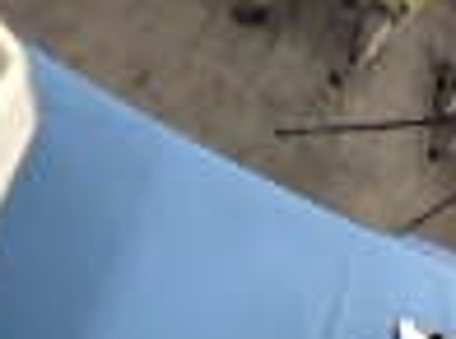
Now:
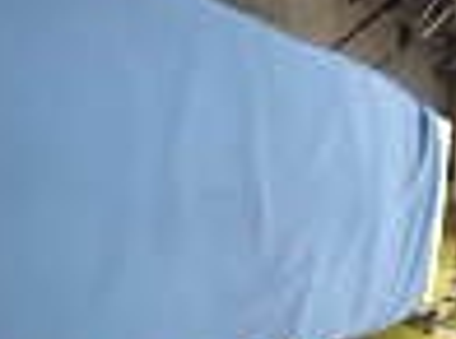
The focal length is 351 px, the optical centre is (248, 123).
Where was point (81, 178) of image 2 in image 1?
out of view
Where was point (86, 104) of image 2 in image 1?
[268, 338]
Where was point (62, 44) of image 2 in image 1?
[255, 292]
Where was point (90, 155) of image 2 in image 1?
out of view
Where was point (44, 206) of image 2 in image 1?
out of view
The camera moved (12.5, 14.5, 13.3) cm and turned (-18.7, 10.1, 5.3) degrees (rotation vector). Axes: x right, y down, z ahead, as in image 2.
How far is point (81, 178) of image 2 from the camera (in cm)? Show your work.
Same point in image 1: out of view, so can't triangulate
Depth by eye ≈ 31.3 cm
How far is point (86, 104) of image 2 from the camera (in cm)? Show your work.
Same point in image 1: (268, 338)
Lens distortion: too large to triangulate
Depth by eye ≈ 31.9 cm
